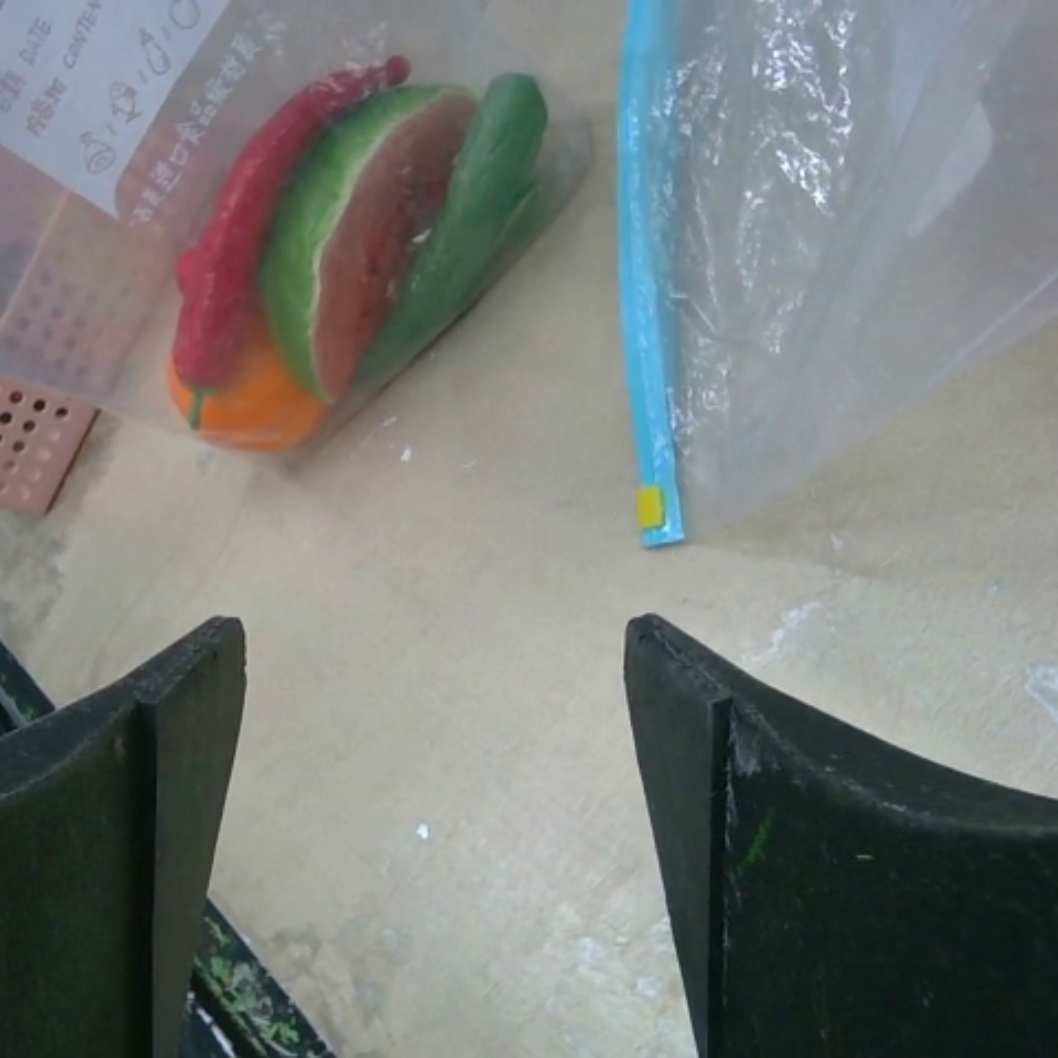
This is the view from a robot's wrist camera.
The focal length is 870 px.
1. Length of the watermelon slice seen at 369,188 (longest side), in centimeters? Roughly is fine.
12 cm
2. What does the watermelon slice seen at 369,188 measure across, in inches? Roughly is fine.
2 in
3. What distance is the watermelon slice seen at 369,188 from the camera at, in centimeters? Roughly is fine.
33 cm
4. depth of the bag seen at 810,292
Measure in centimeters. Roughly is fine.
30 cm
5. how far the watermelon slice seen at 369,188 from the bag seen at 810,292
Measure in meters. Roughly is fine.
0.17 m
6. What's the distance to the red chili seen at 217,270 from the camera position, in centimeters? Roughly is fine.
34 cm
